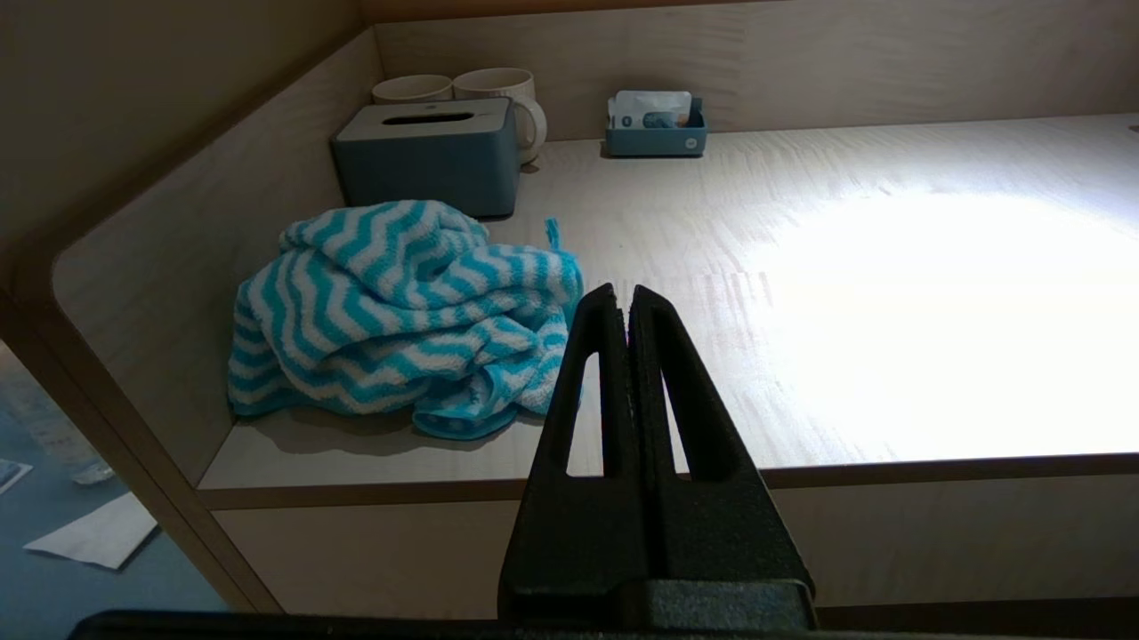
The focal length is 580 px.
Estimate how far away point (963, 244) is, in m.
0.50
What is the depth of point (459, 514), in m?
0.34
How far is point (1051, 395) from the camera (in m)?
0.35
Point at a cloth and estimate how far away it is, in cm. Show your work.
Position in the image: (397, 314)
Edges: (396, 408), (419, 201)
Span in pixels = √((419 - 396)² + (408 - 201)²) = 208 px
Real span ≈ 12.4 cm
Depth = focal length × real span / span in pixels = 580 × 12.4 / 208 = 34.6 cm
